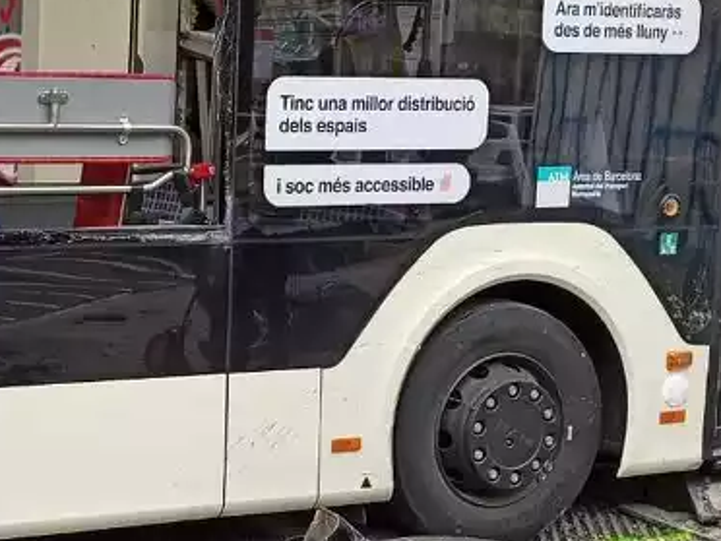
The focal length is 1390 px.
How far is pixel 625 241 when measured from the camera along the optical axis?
20.4ft

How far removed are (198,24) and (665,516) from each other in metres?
3.28

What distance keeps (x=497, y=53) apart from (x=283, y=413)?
1.68 meters

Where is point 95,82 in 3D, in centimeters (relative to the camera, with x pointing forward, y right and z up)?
(489, -94, 68)

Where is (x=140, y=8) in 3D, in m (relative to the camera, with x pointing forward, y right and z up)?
(5.26, -0.84, 1.01)

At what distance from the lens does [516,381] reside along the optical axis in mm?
6021

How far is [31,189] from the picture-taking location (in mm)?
4813

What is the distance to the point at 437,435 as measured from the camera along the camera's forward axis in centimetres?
587

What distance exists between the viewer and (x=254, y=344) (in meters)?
5.28

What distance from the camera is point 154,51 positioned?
17.2ft

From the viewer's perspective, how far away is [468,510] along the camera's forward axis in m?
6.00

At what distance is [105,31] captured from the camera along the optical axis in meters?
5.46

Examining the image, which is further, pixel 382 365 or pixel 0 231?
pixel 382 365

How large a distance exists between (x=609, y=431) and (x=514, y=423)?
573 mm

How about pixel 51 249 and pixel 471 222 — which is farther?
pixel 471 222

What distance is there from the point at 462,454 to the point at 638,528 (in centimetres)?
113

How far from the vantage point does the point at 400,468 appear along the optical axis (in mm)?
5802

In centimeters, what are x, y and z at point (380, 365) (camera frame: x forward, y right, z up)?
(562, 6, -37)

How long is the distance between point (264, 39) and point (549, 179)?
1.46m

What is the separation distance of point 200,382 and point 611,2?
7.73ft
